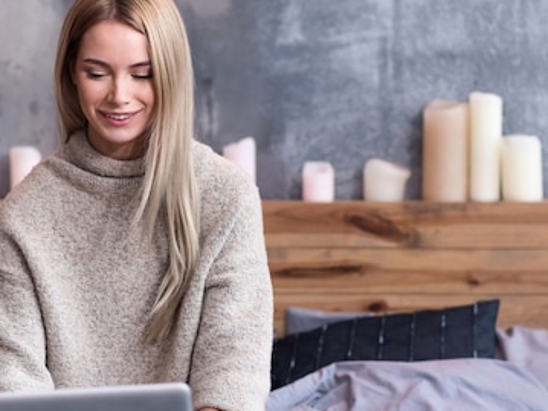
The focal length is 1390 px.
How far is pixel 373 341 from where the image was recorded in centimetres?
285

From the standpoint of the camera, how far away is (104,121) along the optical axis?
2309 millimetres

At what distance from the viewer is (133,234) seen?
2353 mm

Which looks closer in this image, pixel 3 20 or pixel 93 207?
pixel 93 207

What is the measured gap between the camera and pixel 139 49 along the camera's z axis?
229cm

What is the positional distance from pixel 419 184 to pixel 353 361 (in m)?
0.61

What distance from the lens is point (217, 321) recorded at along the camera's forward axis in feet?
7.41

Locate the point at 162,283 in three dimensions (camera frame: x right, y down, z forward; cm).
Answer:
(-18, 13, 230)

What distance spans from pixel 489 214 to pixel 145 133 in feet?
3.39

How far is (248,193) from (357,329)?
621 millimetres

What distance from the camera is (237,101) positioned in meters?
3.30

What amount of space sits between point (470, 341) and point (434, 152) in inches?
20.3

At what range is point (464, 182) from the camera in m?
3.17

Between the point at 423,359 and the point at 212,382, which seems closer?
the point at 212,382

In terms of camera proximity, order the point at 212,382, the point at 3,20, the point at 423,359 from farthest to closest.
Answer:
the point at 3,20
the point at 423,359
the point at 212,382

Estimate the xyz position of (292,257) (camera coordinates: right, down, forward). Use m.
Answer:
(0.04, 0.12, 3.19)

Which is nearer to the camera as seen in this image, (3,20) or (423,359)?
(423,359)

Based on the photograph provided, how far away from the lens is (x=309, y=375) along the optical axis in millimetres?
2736

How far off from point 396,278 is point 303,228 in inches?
9.5

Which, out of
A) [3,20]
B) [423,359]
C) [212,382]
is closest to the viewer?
[212,382]

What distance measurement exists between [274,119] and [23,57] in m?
0.64

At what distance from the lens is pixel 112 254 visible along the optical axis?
7.72 feet

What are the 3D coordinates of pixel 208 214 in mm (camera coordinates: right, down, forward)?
(-111, 15, 2359)
